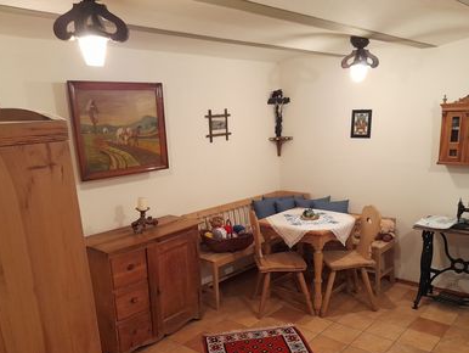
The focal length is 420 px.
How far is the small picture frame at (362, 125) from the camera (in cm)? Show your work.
Edges: (361, 109), (361, 138)
Physical span ≈ 30.7 cm
Apparent span = 138 - 109 = 29 px
Distance from the camera = focal length × physical span / apparent span = 420 × 30.7 / 29 = 444.6 cm
